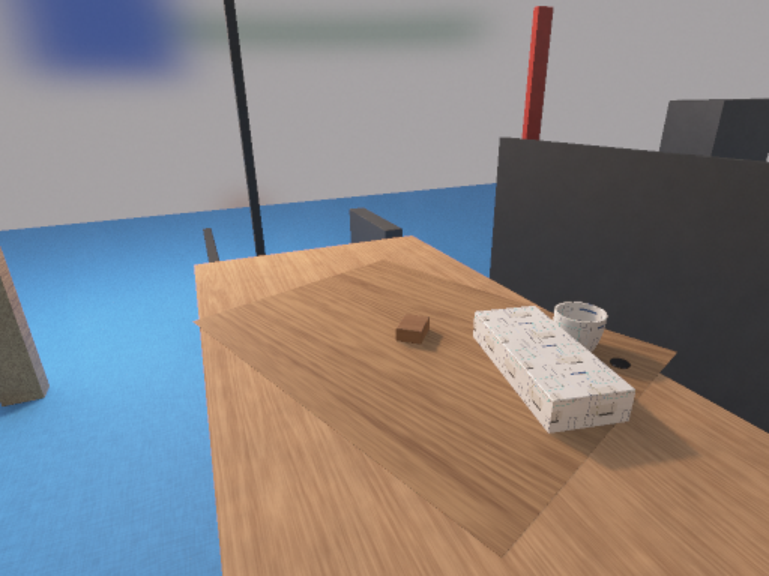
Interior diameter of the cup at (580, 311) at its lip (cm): 6.3 cm
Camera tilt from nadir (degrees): 68°
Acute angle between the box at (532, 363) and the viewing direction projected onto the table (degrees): 10°
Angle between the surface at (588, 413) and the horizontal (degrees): 90°
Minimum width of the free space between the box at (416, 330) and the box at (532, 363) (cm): 6.9 cm
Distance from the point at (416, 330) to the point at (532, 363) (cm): 18.1 cm
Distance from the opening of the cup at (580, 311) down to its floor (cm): 4.7 cm
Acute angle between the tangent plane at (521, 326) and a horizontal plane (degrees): 0°
